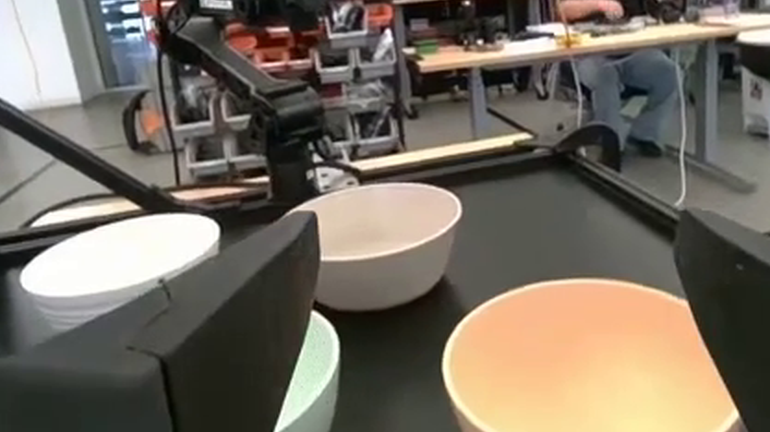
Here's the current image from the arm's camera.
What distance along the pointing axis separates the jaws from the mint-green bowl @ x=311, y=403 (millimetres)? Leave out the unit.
129
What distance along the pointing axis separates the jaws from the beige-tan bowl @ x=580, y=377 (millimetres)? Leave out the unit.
190
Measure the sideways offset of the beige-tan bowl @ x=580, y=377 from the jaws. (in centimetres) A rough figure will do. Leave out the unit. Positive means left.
-8
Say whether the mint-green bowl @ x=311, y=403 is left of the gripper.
yes
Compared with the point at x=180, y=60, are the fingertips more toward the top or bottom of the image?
bottom
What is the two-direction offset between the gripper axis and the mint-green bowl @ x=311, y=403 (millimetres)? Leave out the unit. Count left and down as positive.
[74, 171]
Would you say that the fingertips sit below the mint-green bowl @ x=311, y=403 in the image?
no
